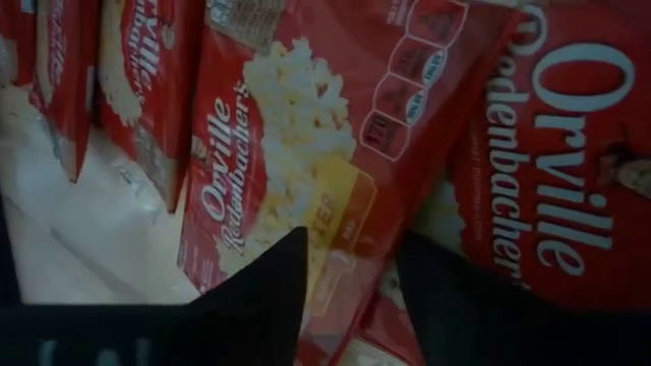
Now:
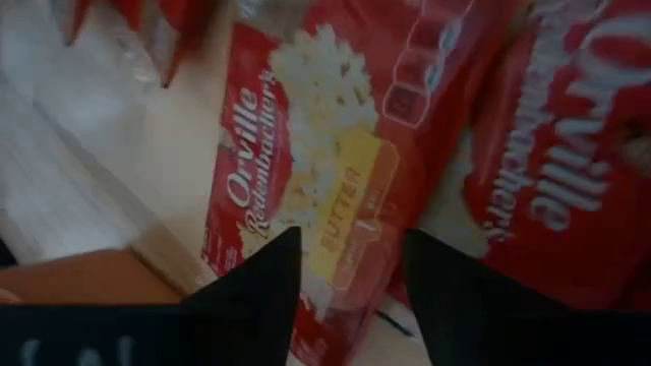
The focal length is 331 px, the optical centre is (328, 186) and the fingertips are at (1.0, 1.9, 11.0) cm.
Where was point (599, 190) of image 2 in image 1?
[606, 225]
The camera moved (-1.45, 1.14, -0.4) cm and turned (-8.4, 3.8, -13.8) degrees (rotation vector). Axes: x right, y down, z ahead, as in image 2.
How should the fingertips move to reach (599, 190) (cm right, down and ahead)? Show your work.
Match in image 1: (606, 225)
Lens distortion: small
With the camera's turn undone = (606, 225) rotated by (8.4, -3.8, 13.8) degrees = (556, 234)
Parallax in y = 234 − 190 = 44 px
Pixels from centre = 234 − 186 = 48 px
Depth = (focal length × move down − pixels from centre × move ahead) ÷ parallax = (331 × 1.14 − 48 × (-0.4)) ÷ 44 = (377.34 − (-19.2)) ÷ 44 = 396.54 ÷ 44 = 9.0 cm
Right of the camera = (x − centre x) × depth ÷ focal length = (599 − 328) × 9.0 ÷ 331 = 7.4 cm
Down from the camera = (y − centre y) × depth ÷ focal length = (190 − 186) × 9.0 ÷ 331 = 0.1 cm
Offset = (right, down, depth) − fingertips = (7.4, 0.1, 9.0) − (1.0, 1.9, 11.0) = (6.4, -1.8, -2.0) cm
Between the fingers? no
